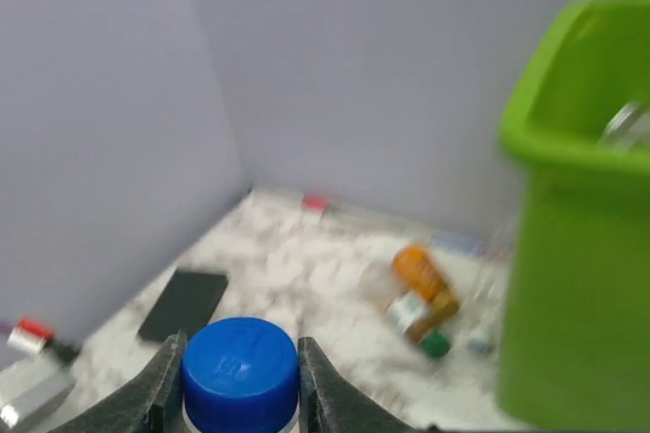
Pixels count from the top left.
Input: Which is true of the orange bottle compared with the bin seen at (577, 349): it is farther from the camera, or it is closer to the camera?
A) farther
B) closer
Output: A
Input: Keeping the bin seen at (577, 349) where it is, which way must the orange bottle be moved to reach it, right or left?
A) right
B) left
Output: A
Input: For the bin seen at (577, 349) to reach the orange bottle, which vertical direction in the image does it need to move?
A) up
B) down
Output: A
Input: Is the orange bottle over 0.86 inches across?
A) No
B) Yes
Output: B
